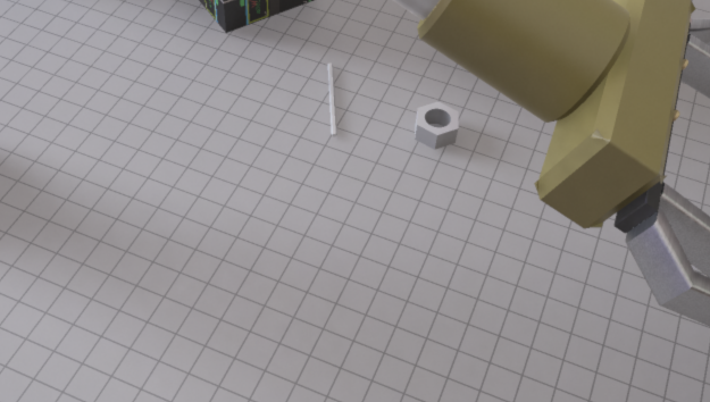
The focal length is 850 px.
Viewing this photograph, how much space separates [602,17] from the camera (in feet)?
1.074

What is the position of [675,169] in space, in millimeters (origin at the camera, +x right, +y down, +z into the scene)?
(199, -19, 534)

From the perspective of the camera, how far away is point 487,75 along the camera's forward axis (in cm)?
34.2

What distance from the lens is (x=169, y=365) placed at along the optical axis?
1.417ft

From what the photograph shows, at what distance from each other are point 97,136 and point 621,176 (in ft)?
1.114

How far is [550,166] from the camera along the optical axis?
32.7cm

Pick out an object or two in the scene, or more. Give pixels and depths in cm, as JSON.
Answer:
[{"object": "nut", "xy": [439, 117], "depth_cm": 54.5}]

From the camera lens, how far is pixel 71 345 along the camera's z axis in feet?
1.430

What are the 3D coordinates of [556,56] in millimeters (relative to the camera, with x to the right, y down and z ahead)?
(76, -55, 325)

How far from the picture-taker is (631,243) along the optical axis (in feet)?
1.044

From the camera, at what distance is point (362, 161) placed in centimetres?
52.6

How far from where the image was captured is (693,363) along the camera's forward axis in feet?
1.472

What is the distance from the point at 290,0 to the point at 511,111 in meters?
0.178
